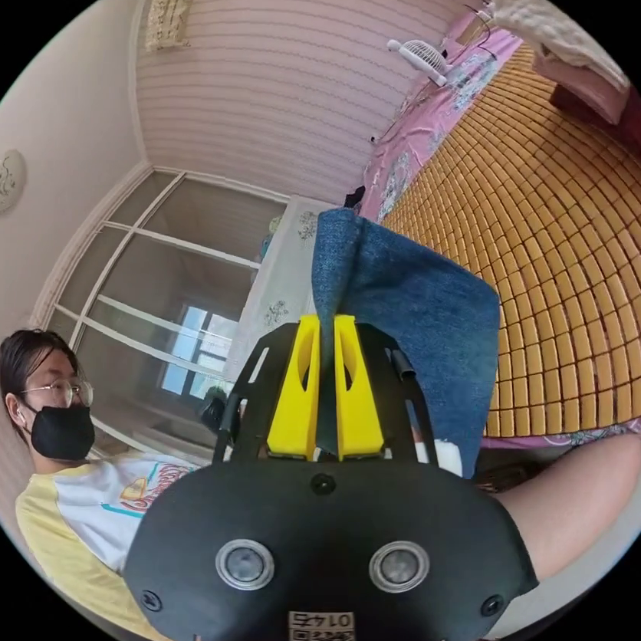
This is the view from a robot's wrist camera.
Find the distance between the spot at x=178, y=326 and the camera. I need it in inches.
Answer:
53.6 in
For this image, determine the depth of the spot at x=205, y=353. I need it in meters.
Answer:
1.369 m
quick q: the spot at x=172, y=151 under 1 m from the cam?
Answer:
no
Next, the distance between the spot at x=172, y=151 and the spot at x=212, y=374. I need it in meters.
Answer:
2.197 m
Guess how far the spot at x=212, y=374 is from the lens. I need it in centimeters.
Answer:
134.5 cm
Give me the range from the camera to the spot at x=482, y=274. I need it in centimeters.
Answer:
28.8 cm
